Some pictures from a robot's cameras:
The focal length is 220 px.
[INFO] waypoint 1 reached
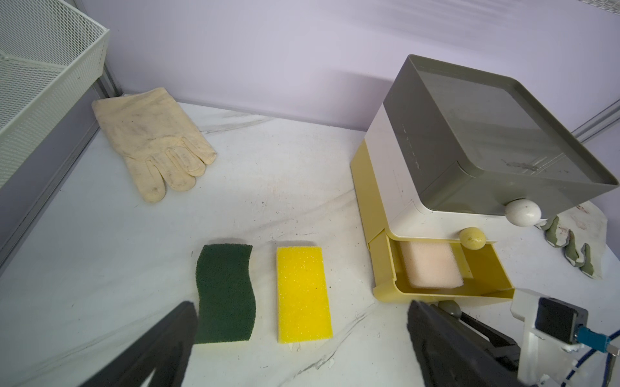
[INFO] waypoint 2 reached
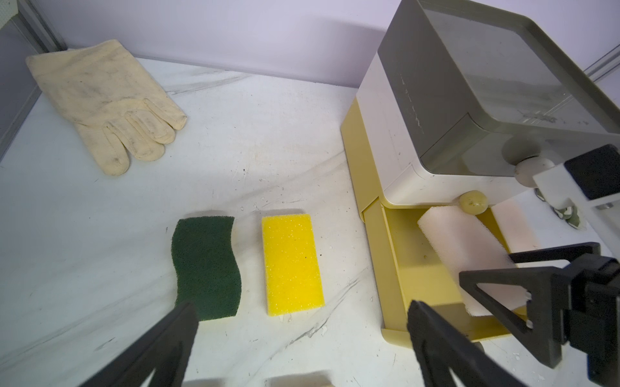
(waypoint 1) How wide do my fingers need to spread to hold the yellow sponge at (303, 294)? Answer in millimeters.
around 70mm
